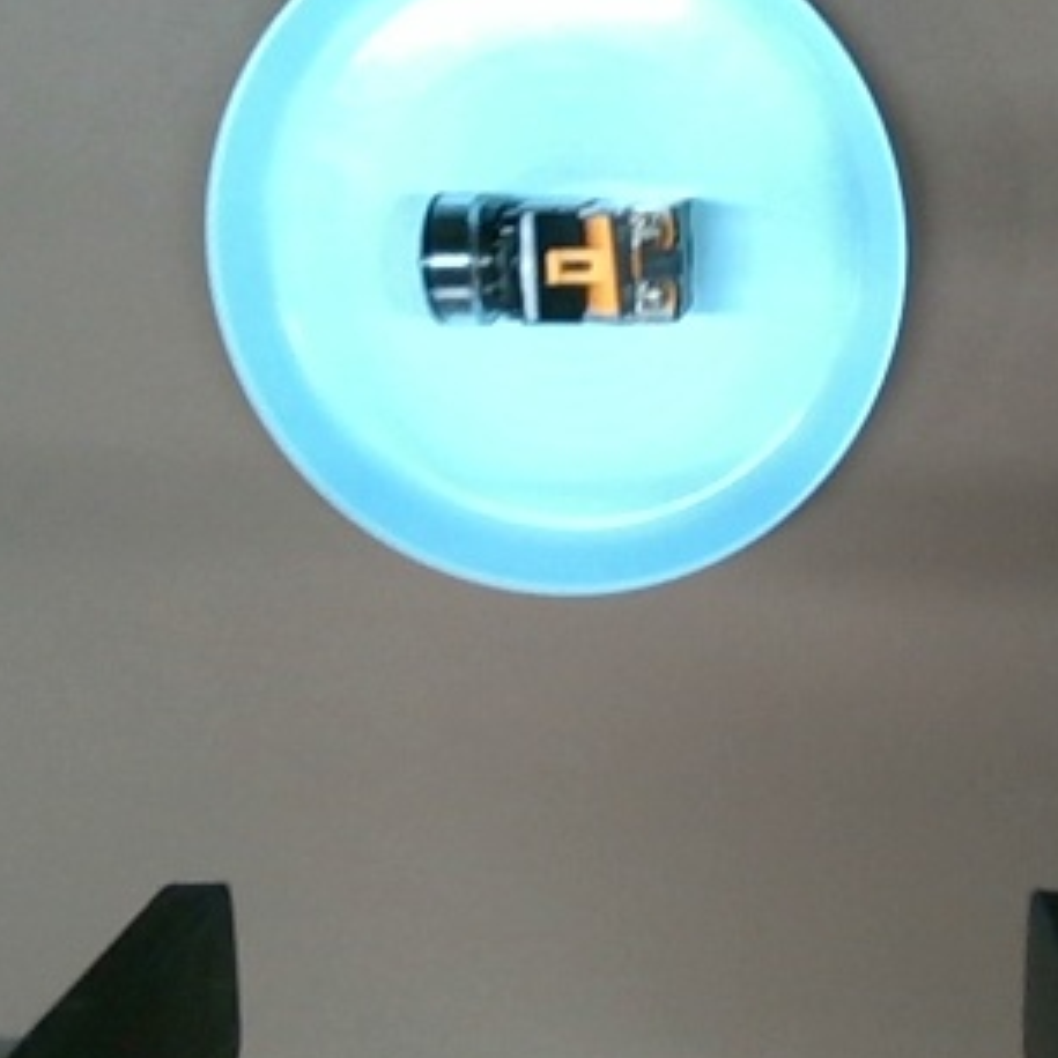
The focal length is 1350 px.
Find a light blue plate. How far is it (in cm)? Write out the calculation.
Position in the image: (539, 39)
Edge pixels: (209, 239), (903, 239)
Apparent span = 903 - 209 = 694 px
True span ≈ 18.4 cm
Distance from the camera = focal length · true span / apparent span = 1350 · 18.4 / 694 = 35.8 cm
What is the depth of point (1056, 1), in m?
0.343
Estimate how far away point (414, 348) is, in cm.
37.6
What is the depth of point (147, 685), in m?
0.419
